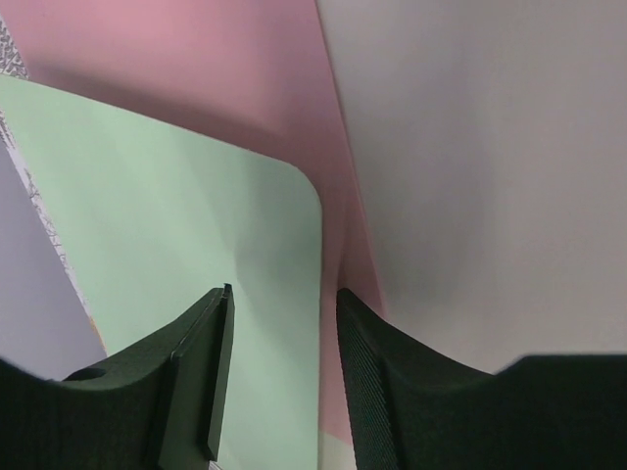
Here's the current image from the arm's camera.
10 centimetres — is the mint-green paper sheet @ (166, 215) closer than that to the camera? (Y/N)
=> N
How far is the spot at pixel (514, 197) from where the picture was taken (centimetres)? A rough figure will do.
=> 10 centimetres
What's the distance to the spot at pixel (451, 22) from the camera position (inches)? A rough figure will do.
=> 4 inches
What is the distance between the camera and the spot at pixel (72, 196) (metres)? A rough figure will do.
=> 0.24 metres
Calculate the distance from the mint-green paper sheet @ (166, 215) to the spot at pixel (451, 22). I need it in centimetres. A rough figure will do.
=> 14 centimetres
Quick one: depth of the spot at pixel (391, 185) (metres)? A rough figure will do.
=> 0.12 metres
